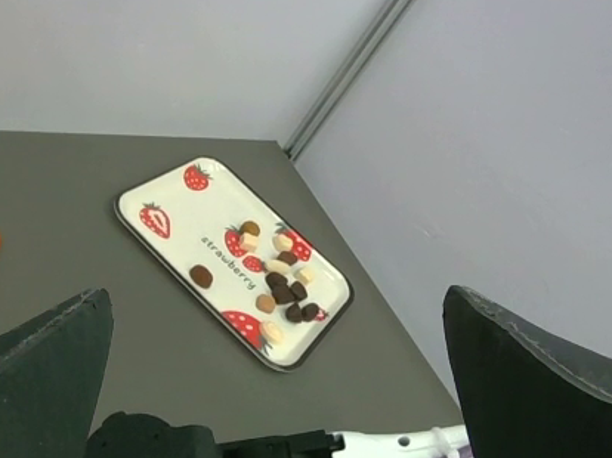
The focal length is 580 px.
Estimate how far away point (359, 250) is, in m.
1.115
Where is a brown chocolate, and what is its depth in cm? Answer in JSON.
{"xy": [200, 274], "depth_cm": 82.0}
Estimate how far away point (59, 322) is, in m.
0.117
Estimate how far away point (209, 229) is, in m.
0.892
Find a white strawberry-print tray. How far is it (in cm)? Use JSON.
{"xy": [187, 212], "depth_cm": 89.4}
